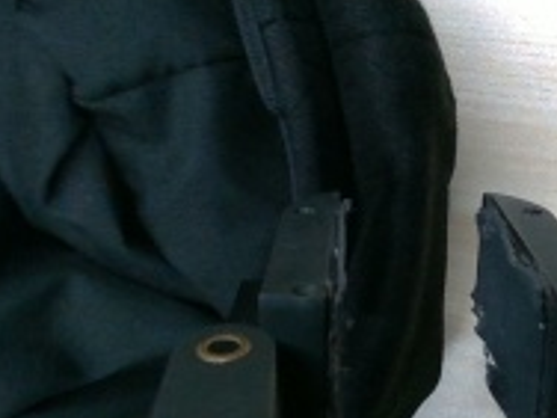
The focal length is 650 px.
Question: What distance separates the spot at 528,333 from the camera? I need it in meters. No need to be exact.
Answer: 0.08

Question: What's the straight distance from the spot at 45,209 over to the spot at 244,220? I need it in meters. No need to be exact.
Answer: 0.05

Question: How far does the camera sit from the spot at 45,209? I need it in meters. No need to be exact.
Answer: 0.16

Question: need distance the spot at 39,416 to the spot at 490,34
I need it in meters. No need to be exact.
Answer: 0.15

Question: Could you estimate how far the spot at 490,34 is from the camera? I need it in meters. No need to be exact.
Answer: 0.17

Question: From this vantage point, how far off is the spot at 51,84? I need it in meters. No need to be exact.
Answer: 0.15

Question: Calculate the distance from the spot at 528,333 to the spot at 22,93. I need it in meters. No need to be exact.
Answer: 0.12

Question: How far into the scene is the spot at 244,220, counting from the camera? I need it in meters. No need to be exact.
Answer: 0.14

